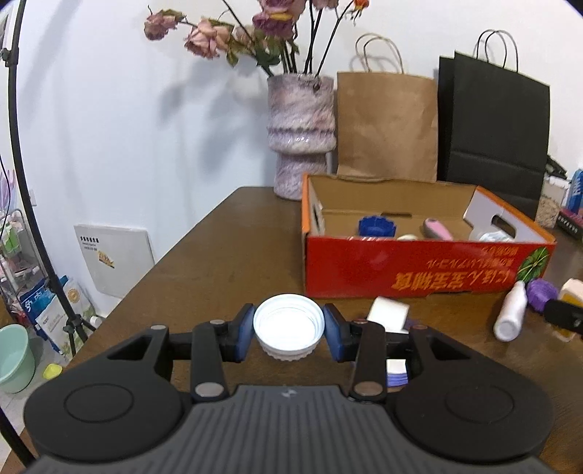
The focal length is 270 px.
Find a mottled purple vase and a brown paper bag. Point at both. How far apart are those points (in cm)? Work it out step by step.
Mottled purple vase: at (302, 124), depth ~ 44.3 cm
Brown paper bag: at (387, 112), depth ~ 46.3 cm
Gap across the image ~ 17.4 cm
Depth gap = 46.3 - 44.3 = 2.0 cm
Straight-line distance = sqrt(gap across the image**2 + depth gap**2) = sqrt(17.4**2 + 2.0**2) = 17.5 cm
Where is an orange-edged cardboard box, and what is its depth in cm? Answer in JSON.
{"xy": [345, 264], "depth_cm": 24.5}
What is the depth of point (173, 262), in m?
0.33
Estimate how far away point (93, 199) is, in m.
0.78
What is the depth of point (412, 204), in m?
0.45
